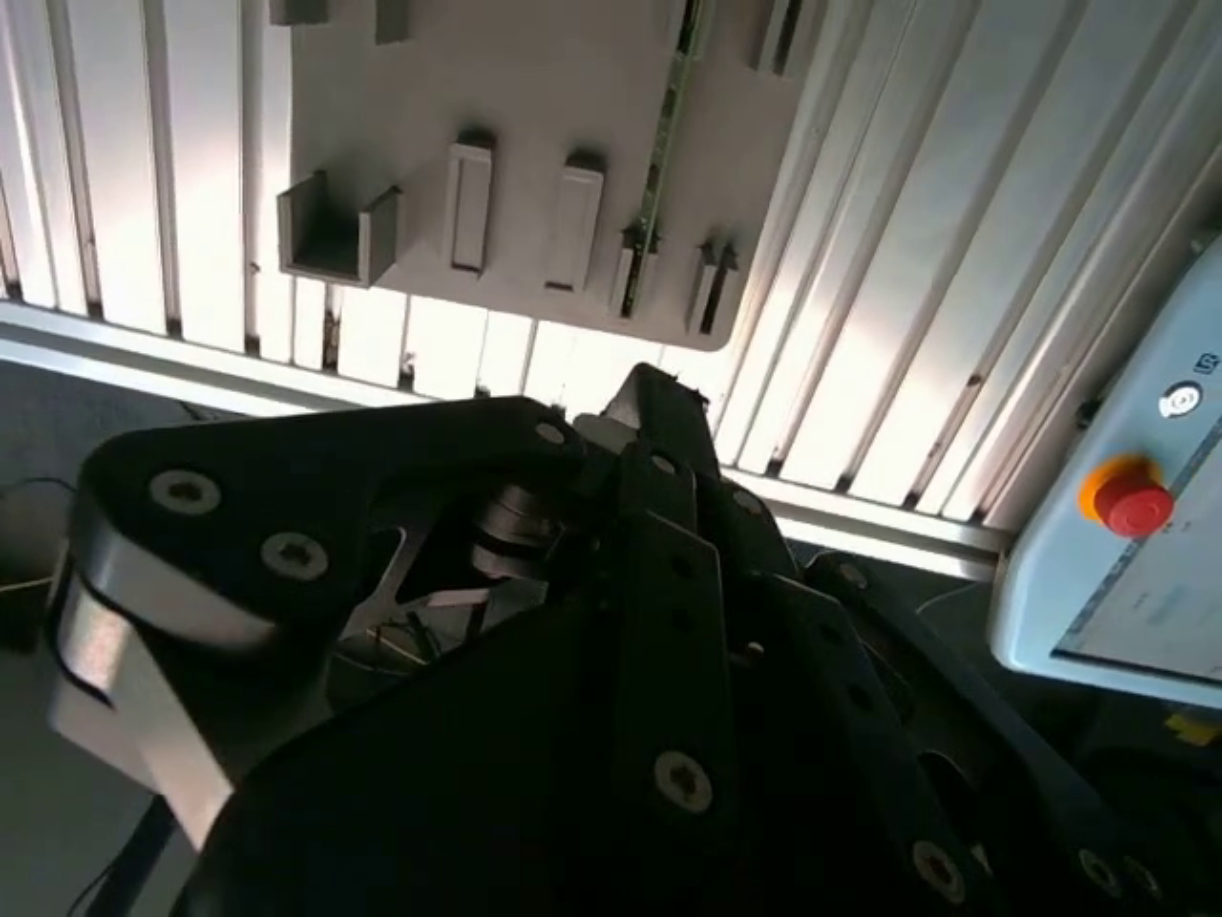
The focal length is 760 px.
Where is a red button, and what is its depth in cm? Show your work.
Pixel: (1135, 507)
Endpoints: (1109, 481), (1158, 530)
Span in pixels = sqrt((1158 - 1109)^2 + (530 - 481)^2) = 69 px
Real span ≈ 3.0 cm
Depth = focal length * real span / span in pixels = 760 * 3.0 / 69 = 33.0 cm
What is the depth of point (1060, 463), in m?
0.40
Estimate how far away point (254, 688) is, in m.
0.07
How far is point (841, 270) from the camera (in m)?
0.35
